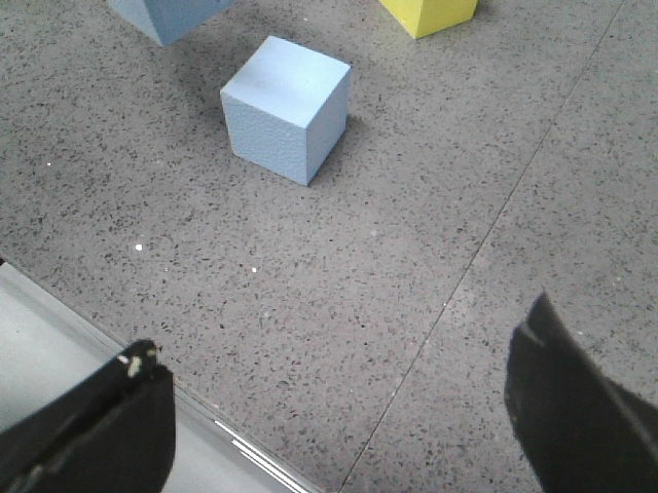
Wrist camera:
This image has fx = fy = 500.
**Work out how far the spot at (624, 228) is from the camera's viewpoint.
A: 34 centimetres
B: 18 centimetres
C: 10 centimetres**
A

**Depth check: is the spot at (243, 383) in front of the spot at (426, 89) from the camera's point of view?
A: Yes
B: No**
A

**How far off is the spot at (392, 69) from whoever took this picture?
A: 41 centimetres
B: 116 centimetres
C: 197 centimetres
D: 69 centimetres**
A

